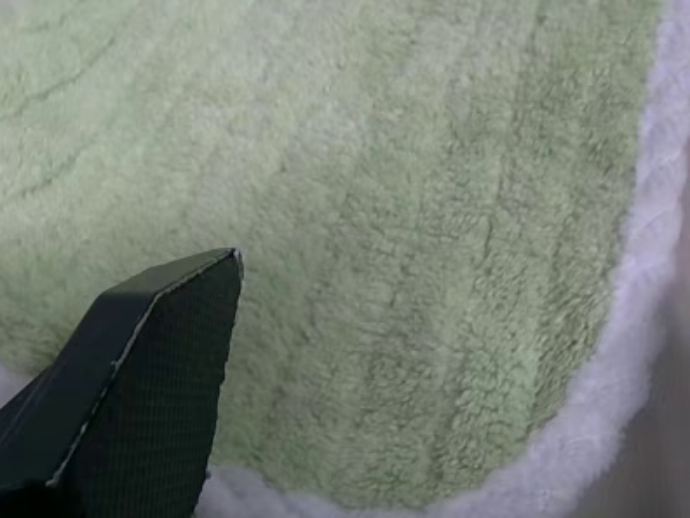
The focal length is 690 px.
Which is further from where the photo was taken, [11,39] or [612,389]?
[11,39]

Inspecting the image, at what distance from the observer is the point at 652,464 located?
0.091 m

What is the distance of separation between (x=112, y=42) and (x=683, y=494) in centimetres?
13.5

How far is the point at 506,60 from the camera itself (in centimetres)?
12.9

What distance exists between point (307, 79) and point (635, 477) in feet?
0.298

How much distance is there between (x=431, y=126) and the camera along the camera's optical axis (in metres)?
0.124

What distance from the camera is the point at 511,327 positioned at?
0.102m

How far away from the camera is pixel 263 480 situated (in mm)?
94

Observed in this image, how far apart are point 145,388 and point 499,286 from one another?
0.183 ft

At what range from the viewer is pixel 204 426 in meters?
0.085

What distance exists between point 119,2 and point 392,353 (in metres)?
0.106

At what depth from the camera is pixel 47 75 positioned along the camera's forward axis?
141mm

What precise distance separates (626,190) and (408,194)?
37 mm

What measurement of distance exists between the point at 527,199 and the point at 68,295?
0.237 ft

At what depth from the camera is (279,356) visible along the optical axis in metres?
0.105

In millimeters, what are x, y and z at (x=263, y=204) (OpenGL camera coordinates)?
(-14, 9, -119)

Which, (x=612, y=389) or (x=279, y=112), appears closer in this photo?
(x=612, y=389)

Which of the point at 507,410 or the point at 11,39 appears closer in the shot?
the point at 507,410

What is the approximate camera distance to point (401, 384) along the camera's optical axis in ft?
0.327

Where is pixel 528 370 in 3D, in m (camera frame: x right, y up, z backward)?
(0.026, -0.016, -0.098)

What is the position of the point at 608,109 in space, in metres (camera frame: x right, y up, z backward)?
(0.048, 0.027, -0.119)
